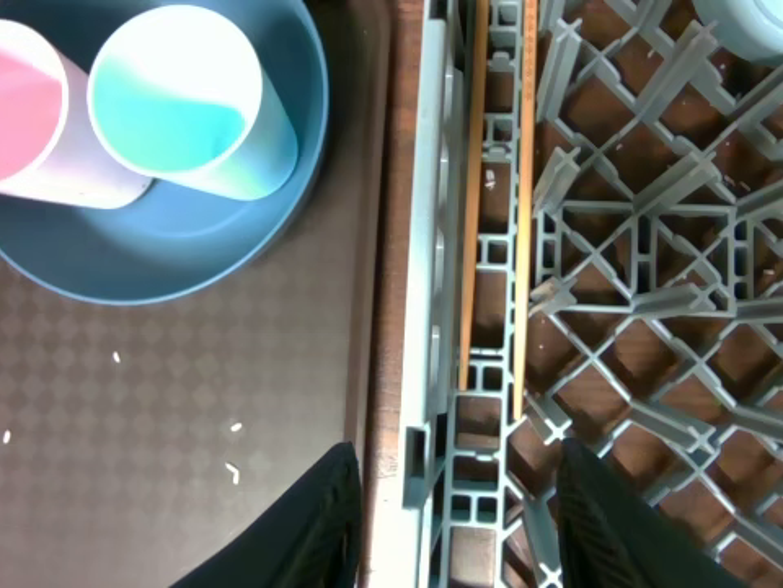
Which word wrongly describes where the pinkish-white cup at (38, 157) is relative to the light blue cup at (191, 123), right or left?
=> right
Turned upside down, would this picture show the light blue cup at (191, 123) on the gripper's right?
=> yes
